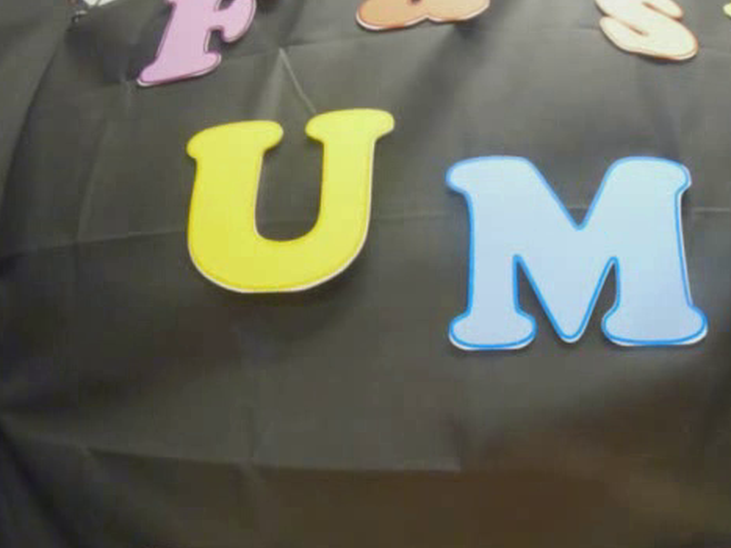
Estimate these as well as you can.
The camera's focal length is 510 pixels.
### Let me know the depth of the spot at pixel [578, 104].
0.70 m

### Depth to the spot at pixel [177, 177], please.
0.80 m

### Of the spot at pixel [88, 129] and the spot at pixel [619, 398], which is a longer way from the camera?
the spot at pixel [88, 129]

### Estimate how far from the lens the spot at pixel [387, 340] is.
0.69 m

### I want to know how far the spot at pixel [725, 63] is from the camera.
0.66 m

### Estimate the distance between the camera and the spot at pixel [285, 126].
0.78 m

